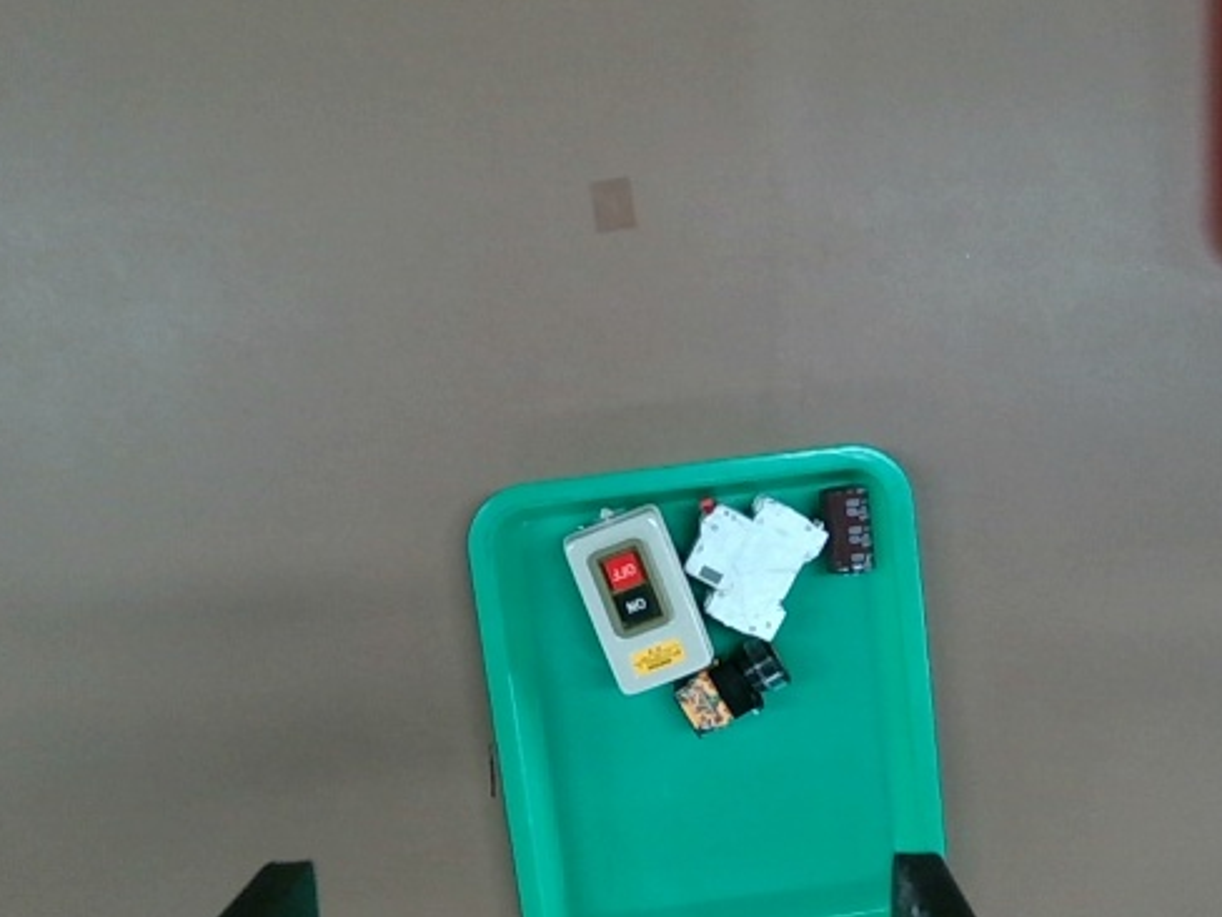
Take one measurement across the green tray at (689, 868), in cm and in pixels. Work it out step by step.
Physical size ≈ 26.3 cm
Opposite edges: (498, 754), (931, 701)
Size in the image = √((931 − 498)² + (754 − 701)²) = 436 px
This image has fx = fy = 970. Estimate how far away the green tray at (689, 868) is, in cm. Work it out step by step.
Distance from the camera = focal length × physical size ÷ size in the image = 970 × 26.3 ÷ 436 = 58.5 cm
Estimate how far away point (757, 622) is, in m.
0.571
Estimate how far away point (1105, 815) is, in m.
0.629
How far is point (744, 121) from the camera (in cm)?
57.0
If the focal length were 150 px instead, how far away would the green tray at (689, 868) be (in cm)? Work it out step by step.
Distance from the camera = focal length × physical size ÷ size in the image = 150 × 26.3 ÷ 436 = 9.0 cm
